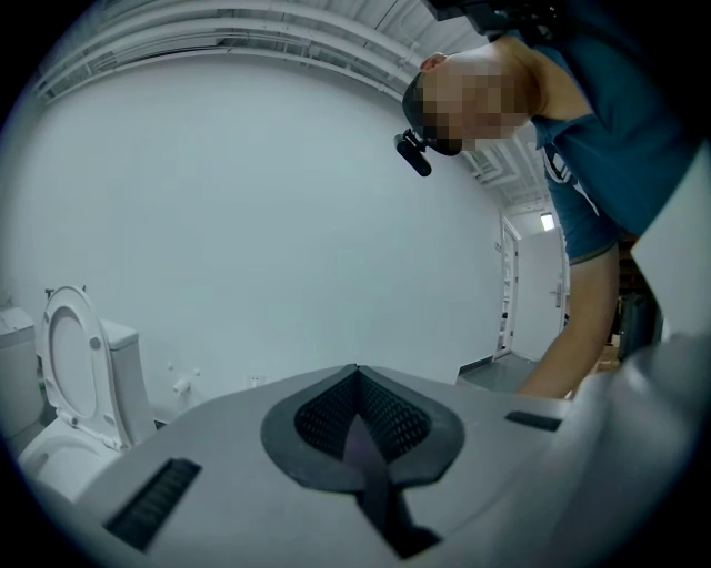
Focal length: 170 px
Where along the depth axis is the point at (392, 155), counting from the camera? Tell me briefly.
About 1.022 m.
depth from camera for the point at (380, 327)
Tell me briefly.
I'd estimate 0.956 m.
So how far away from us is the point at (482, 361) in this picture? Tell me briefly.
About 1.590 m from the camera.
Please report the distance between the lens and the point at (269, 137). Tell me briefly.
About 0.677 m.
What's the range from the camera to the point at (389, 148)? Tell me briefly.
Maybe 1.014 m.
